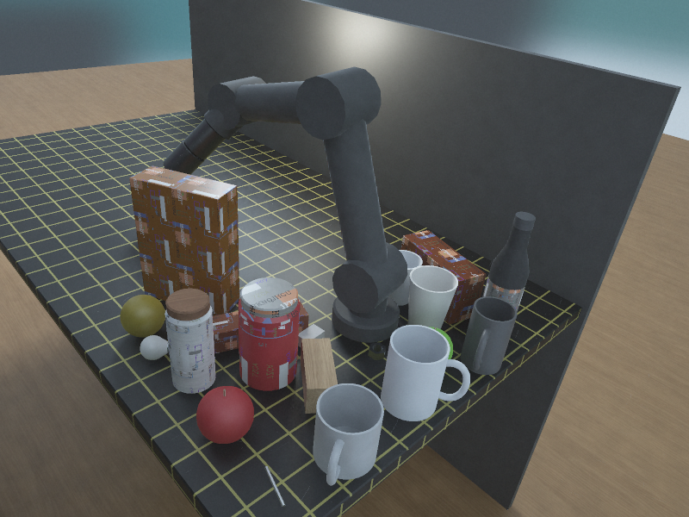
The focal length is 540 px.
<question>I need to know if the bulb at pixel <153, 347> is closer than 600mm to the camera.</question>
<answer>No.</answer>
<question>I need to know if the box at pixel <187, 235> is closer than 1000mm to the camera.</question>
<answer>Yes.</answer>
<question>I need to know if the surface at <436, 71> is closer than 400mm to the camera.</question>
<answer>No.</answer>
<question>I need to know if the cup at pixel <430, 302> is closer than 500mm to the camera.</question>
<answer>No.</answer>
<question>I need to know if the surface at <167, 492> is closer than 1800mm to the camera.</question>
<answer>Yes.</answer>
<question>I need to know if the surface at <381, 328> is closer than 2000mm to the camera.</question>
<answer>Yes.</answer>
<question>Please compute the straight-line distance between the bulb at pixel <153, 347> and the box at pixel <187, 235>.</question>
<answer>They're about 180mm apart.</answer>
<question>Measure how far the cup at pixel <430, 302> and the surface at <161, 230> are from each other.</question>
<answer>446mm</answer>
